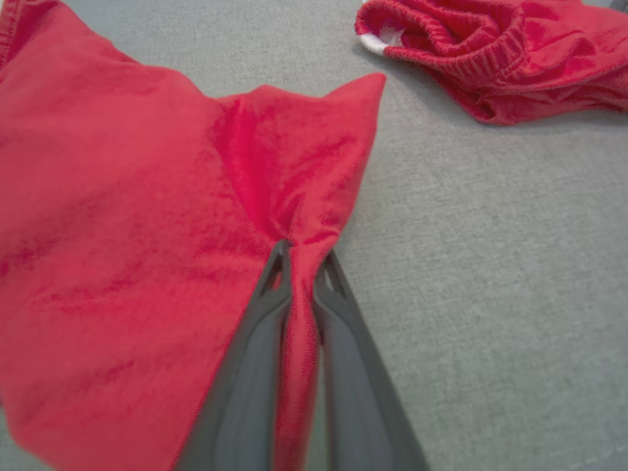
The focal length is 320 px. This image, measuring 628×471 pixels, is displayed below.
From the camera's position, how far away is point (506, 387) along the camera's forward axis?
105 millimetres

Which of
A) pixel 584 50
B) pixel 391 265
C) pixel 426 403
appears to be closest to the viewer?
pixel 426 403

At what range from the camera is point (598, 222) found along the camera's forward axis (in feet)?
0.451

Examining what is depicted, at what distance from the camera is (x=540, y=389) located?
10.4 cm

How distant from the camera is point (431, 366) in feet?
0.354

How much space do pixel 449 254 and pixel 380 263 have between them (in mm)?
28

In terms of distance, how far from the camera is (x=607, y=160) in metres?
0.156

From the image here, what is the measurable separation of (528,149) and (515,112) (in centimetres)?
2.0

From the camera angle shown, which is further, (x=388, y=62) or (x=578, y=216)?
(x=388, y=62)

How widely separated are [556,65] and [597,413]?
0.459 feet

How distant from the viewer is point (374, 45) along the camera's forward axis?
18.5 centimetres

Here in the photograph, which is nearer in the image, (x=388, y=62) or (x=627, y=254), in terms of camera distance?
(x=627, y=254)

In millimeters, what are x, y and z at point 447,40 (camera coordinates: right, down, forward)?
(67, -98, 160)

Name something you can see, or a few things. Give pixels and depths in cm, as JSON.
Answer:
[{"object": "red garment", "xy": [530, 52], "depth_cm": 14.4}]

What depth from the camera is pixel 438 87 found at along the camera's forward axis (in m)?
0.179

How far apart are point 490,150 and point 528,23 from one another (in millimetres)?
64

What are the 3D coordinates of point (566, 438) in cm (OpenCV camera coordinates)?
(7.8, 6.3, 9.7)

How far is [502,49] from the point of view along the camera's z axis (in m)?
0.135
